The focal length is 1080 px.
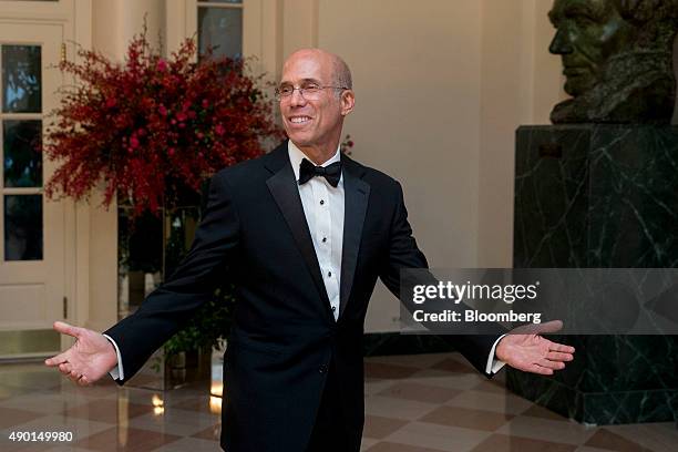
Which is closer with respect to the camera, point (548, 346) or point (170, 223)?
point (548, 346)

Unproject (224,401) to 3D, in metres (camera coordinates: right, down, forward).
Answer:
(-0.31, 0.47, 2.88)

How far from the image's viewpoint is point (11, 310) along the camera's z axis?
280 inches

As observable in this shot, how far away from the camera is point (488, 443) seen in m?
5.39

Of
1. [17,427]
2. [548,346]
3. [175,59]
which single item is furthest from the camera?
[175,59]

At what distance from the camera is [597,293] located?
5.58 m

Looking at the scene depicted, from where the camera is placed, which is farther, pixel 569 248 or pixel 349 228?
pixel 569 248

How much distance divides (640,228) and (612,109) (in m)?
0.64

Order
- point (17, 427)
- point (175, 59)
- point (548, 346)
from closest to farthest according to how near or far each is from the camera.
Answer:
point (548, 346) → point (17, 427) → point (175, 59)

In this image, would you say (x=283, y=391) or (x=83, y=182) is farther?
(x=83, y=182)

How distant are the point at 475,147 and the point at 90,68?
106 inches

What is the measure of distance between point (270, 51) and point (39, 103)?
1.56 meters

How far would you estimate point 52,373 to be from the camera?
6773mm

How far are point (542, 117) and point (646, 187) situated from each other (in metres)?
1.42

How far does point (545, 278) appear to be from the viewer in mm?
5770

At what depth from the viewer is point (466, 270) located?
22.6ft

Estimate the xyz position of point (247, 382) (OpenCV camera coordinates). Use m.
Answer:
(-0.23, 0.40, 2.77)

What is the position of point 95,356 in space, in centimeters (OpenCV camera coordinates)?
(-58, 31, 259)

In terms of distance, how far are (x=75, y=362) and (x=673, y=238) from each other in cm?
395

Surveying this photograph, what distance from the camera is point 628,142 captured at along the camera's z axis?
5566 mm

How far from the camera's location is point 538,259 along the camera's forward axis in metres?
5.99

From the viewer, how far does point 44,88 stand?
706 cm

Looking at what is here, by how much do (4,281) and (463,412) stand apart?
3.15 m
